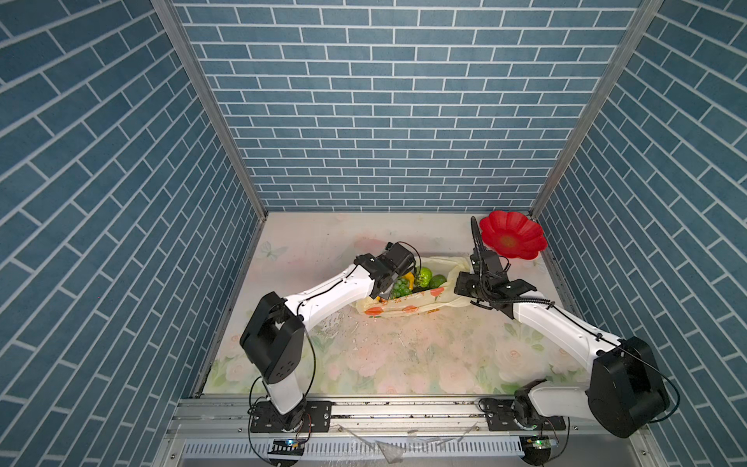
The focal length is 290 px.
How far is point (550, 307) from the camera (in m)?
0.545
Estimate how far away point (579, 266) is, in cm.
99.6
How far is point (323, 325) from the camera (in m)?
0.913
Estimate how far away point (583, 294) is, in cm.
98.4
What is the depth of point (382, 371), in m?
0.827
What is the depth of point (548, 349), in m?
0.871
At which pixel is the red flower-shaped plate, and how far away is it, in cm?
(514, 235), 116.9 cm
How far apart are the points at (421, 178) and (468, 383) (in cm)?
73.0
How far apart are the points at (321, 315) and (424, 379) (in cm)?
46.3
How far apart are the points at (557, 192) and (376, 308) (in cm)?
84.6
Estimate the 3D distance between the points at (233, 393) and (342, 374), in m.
0.297
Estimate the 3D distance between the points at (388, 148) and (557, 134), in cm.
59.0
